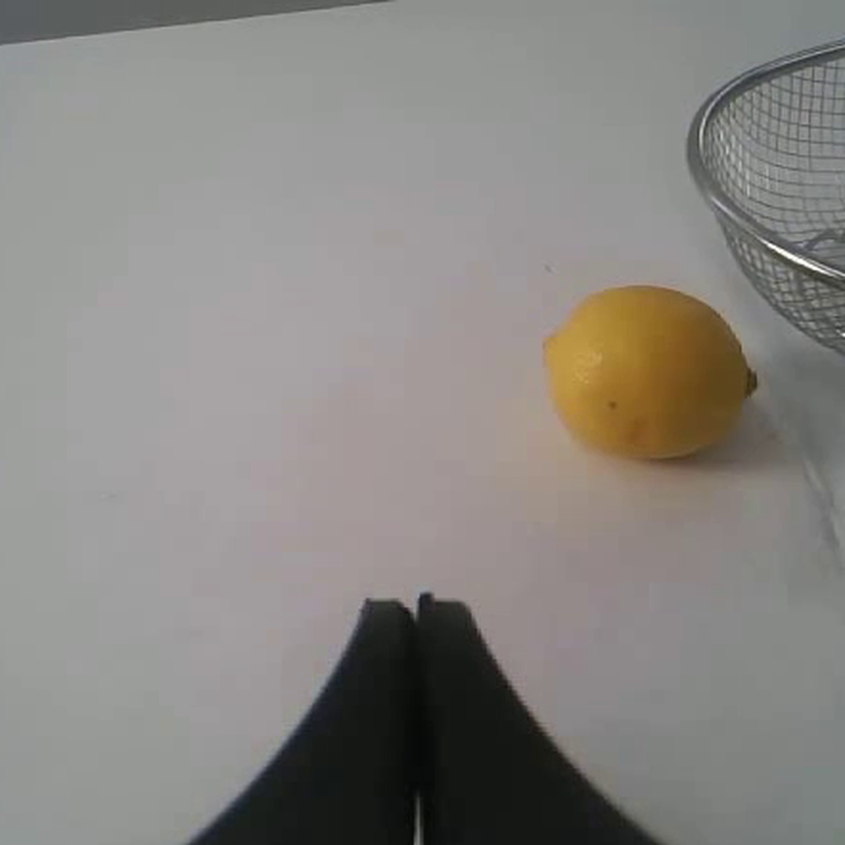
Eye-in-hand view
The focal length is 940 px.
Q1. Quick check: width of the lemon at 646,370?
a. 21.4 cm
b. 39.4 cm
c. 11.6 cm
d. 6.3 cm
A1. d. 6.3 cm

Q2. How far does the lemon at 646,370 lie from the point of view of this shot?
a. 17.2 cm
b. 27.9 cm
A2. b. 27.9 cm

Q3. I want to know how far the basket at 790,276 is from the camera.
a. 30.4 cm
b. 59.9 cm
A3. a. 30.4 cm

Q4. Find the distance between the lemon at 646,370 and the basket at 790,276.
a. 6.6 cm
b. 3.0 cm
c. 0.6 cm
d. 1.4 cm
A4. a. 6.6 cm

